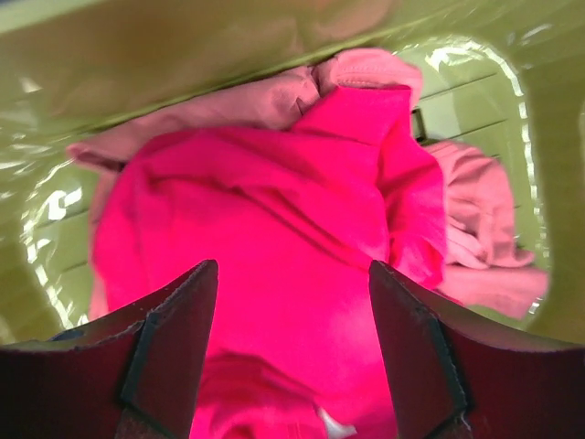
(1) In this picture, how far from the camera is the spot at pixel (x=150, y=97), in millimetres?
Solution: 176 millimetres
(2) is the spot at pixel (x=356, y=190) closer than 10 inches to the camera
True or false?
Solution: True
